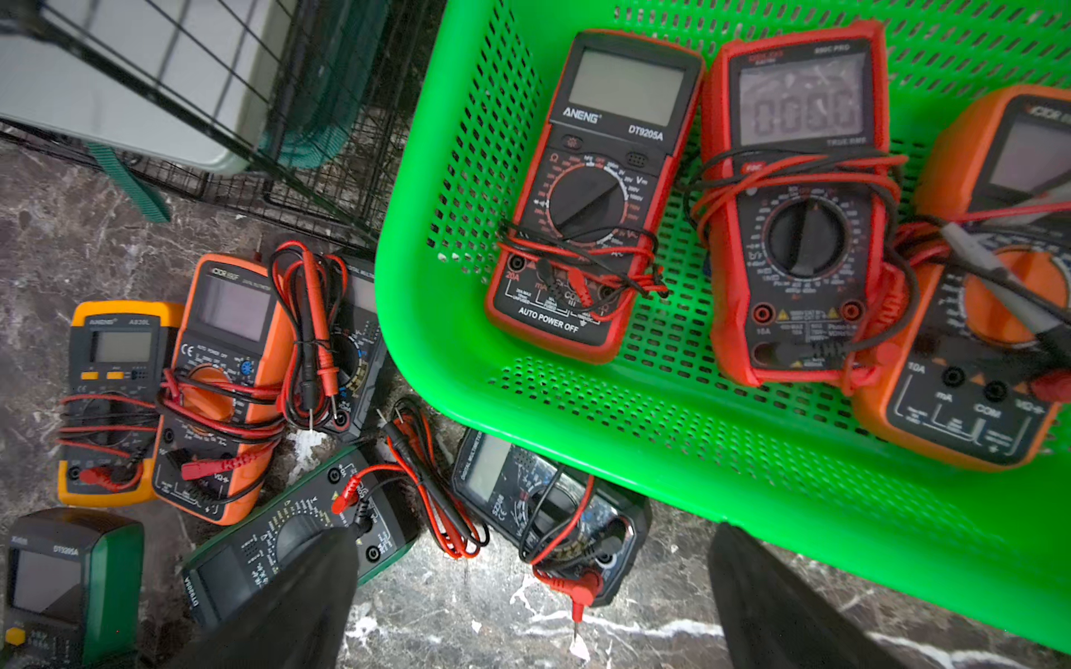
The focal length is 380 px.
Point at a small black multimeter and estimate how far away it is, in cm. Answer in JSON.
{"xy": [503, 477], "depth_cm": 22.7}
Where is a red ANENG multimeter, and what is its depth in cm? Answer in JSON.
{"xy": [578, 240], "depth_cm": 21.9}
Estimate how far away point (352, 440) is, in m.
0.261
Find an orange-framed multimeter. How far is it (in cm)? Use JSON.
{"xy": [124, 333], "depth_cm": 27.9}
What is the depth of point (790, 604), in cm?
6.9
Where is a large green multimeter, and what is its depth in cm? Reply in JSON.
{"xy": [98, 549], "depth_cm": 22.2}
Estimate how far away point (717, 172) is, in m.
0.199
